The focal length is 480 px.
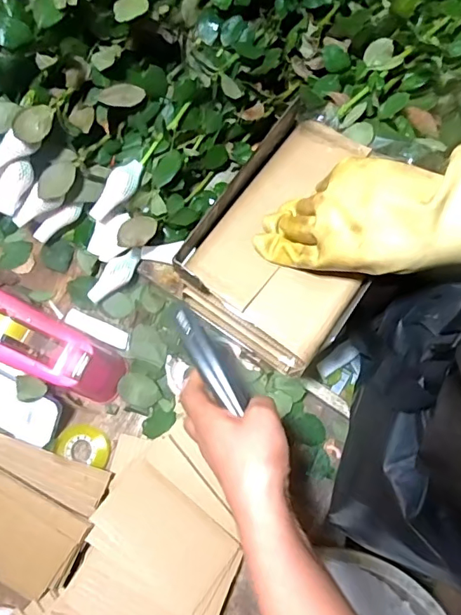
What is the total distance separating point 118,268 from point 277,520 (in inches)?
13.62

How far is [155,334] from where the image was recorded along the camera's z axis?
58.2cm

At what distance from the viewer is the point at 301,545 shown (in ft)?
1.079

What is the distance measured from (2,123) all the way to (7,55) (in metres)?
0.066

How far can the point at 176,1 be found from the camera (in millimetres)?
610

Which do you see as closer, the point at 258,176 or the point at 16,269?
the point at 258,176

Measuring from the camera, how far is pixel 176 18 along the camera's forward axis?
0.613 m

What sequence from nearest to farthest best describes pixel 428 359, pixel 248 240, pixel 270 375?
1. pixel 428 359
2. pixel 248 240
3. pixel 270 375

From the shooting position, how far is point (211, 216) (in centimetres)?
44.9

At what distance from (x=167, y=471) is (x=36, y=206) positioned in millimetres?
335

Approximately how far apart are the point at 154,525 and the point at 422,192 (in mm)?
418

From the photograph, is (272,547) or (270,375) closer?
(272,547)

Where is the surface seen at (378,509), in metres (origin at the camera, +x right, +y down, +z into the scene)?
(0.141, 0.193, 0.463)

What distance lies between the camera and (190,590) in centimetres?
49.0

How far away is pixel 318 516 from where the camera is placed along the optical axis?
1.787ft

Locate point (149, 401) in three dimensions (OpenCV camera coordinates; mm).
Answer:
(-94, 108, 560)

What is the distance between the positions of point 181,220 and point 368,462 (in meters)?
0.330

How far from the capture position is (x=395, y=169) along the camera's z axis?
37.8 centimetres

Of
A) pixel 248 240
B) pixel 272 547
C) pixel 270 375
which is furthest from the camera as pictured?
pixel 270 375

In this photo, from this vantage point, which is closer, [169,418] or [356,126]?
[356,126]

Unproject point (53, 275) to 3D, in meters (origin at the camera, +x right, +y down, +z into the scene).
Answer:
(-0.220, -0.040, 0.602)

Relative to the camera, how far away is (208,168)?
23.80 inches

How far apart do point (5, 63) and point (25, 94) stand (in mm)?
43
